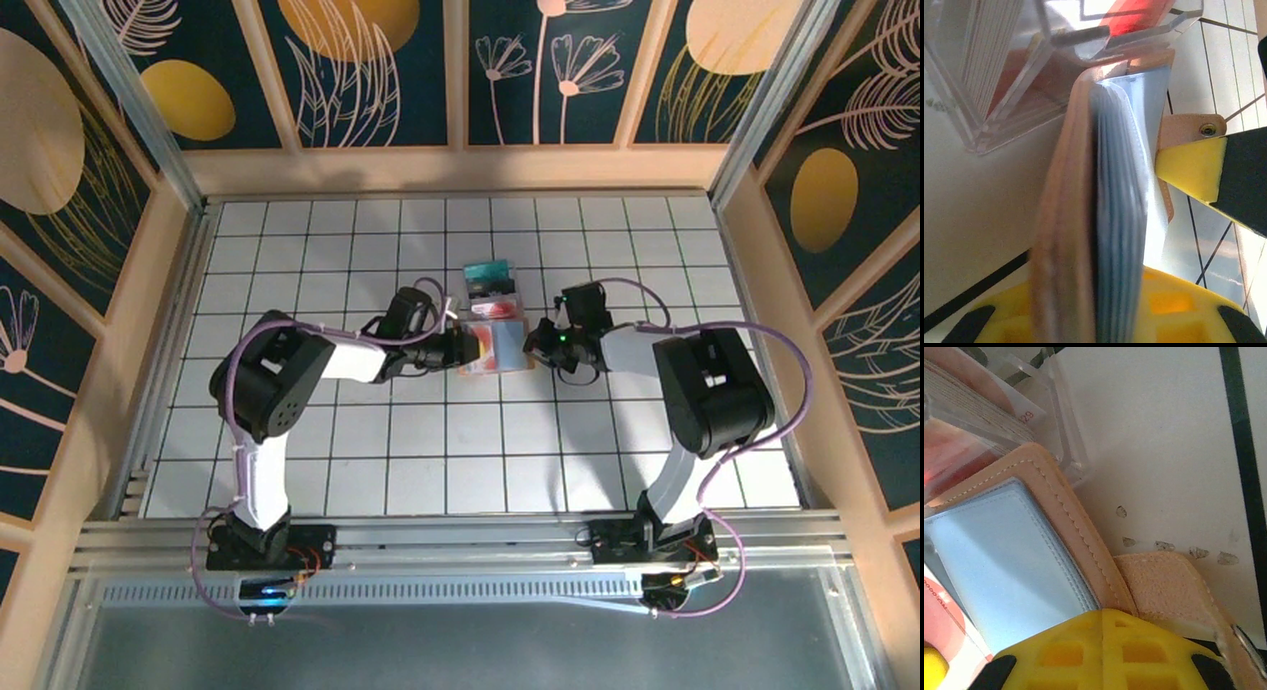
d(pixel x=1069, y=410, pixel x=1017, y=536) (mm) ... 45
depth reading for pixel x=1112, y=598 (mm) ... 83
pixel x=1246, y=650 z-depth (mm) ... 69
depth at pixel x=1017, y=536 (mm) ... 87
